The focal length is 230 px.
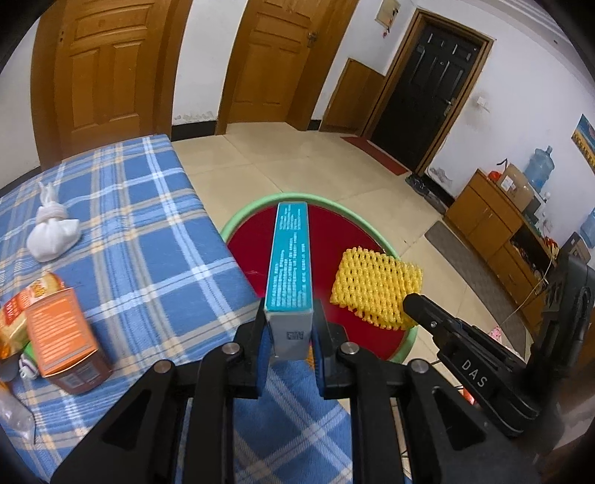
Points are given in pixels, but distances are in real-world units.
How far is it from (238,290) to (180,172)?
0.568ft

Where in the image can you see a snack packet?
(31, 299)

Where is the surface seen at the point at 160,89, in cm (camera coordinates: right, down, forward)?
(-85.7, -100.1, 100.8)

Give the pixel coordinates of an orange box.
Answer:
(63, 327)

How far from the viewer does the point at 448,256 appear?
1.358m

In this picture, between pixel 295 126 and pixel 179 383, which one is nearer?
pixel 179 383

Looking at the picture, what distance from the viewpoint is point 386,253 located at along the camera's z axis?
0.986 feet

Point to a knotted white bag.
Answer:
(51, 227)

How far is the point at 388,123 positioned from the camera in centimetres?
232.8

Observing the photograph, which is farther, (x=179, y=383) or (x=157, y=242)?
(x=157, y=242)

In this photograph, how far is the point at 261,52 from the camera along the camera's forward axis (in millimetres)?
1312

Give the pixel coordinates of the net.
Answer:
(375, 286)

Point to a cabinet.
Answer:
(494, 231)

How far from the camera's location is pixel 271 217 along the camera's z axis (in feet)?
0.953

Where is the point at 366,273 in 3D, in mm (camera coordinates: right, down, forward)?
(60, 23, 186)

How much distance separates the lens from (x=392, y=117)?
226.3cm

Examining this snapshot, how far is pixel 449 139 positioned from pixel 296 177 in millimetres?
1772

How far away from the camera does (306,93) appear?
1802 millimetres

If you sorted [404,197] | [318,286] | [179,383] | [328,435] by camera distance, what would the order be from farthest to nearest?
[404,197], [318,286], [328,435], [179,383]

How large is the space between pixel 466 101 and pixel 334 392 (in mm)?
2701

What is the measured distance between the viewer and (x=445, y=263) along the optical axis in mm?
1296

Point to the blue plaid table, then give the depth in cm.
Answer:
(149, 238), 17.7 cm

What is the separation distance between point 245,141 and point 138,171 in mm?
1509
